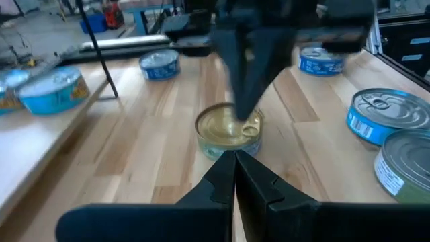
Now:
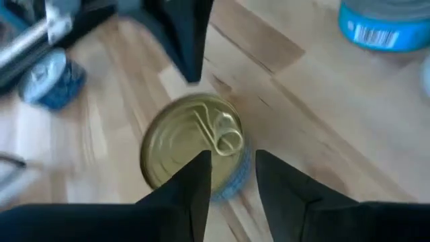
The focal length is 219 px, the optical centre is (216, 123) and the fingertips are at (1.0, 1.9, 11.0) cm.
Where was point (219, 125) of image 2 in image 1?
[249, 122]
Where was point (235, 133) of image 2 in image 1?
[256, 129]
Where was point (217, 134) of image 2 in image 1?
[247, 124]
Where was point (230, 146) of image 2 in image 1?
[251, 132]
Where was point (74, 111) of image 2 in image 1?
[162, 86]
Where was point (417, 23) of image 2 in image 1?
[385, 127]
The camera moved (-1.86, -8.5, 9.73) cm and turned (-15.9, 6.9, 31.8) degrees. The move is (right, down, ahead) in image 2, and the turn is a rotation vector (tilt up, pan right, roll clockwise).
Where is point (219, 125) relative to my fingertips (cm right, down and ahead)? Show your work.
In image 1: (249, 122)
Lens distortion: small
With the camera's turn undone = (249, 122) rotated by (15.9, -6.9, -31.8) degrees = (202, 52)
Parallax in y = 52 − 125 = -73 px
Pixels from centre = 52 − 123 = -71 px
Depth = (focal length × move down − pixels from centre × move ahead) / parallax = (219 × (-8.5) − (-71) × 9.73) / (-73) = (-1861.5 − (-690.83)) / (-73) = -1170.67 / (-73) = 16.0 cm
Right of the camera = (x − centre x) × depth / focal length = (219 − 216) × 16.0 / 219 = 0.2 cm
Down from the camera = (y − centre y) × depth / focal length = (125 − 123) × 16.0 / 219 = 0.1 cm
From the fingertips = (right, down, depth) − fingertips = (0.2, 0.1, 16.0) − (1.0, 1.9, 11.0) = (-0.8, -1.8, 5.0) cm
If I closed now, would that point be between the fingertips? no
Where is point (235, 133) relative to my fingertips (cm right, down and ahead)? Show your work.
In image 1: (256, 129)
Lens distortion: small
With the camera's turn undone = (256, 129) rotated by (15.9, -6.9, -31.8) degrees = (212, 55)
Parallax in y = 55 − 133 = -78 px
Pixels from centre = 55 − 123 = -68 px
Depth = (focal length × move down − pixels from centre × move ahead) / parallax = (219 × (-8.5) − (-68) × 9.73) / (-78) = (-1861.5 − (-661.64)) / (-78) = -1199.86 / (-78) = 15.4 cm
Right of the camera = (x − centre x) × depth / focal length = (235 − 216) × 15.4 / 219 = 1.3 cm
Down from the camera = (y − centre y) × depth / focal length = (133 − 123) × 15.4 / 219 = 0.7 cm
From the fingertips = (right, down, depth) − fingertips = (1.3, 0.7, 15.4) − (1.0, 1.9, 11.0) = (0.3, -1.2, 4.4) cm
If I closed now, would that point be between the fingertips? no
